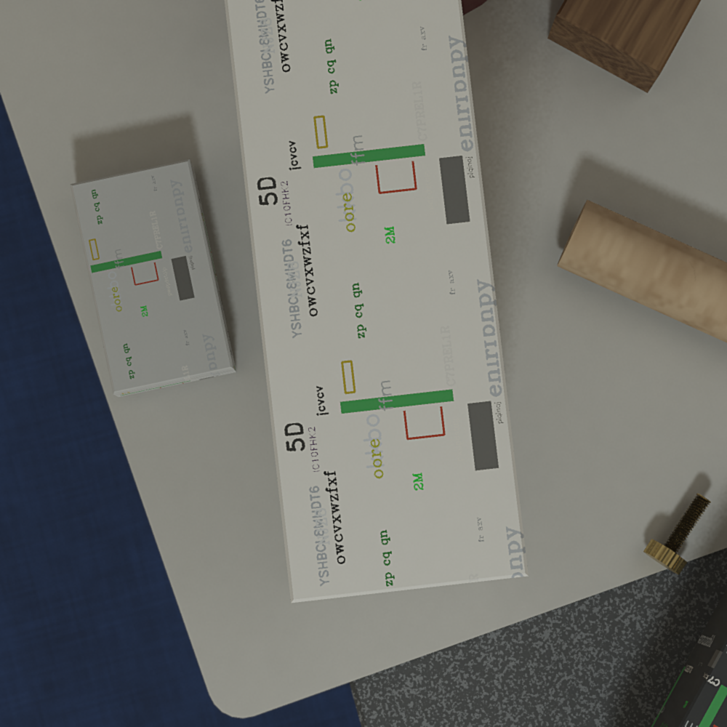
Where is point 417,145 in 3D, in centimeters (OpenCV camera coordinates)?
(1.4, -5.5, 61.0)

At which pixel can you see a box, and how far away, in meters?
(375, 295), 0.608 meters

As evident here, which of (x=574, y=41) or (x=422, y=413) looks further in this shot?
(x=574, y=41)

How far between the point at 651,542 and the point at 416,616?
0.274 feet

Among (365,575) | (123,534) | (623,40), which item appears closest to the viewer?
(365,575)

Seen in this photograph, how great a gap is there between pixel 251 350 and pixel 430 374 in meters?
0.23

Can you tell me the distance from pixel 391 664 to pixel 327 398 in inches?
9.26

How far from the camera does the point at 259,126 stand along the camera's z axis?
61.0cm

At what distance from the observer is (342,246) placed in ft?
2.00

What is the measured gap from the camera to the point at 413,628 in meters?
0.82

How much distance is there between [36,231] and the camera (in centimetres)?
166.9

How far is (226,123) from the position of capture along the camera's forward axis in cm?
83.3

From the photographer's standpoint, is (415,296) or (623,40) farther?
(623,40)

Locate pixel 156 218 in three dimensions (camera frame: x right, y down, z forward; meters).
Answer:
(-0.070, -0.049, 0.810)

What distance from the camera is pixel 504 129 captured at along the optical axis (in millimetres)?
833

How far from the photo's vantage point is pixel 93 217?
0.81 metres

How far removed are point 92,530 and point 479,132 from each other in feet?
2.87

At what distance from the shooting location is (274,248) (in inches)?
23.95
